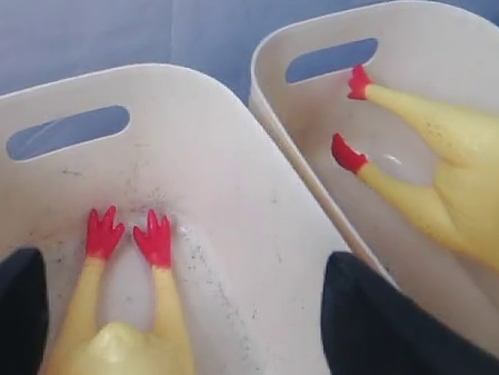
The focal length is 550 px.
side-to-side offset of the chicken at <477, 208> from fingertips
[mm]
164 millimetres right
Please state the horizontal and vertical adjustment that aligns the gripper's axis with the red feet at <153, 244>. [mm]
21 millimetres left / 132 millimetres down
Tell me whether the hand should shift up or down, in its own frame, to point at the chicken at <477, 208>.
down
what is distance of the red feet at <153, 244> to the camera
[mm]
387 millimetres
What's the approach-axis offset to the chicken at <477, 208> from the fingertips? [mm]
175 millimetres
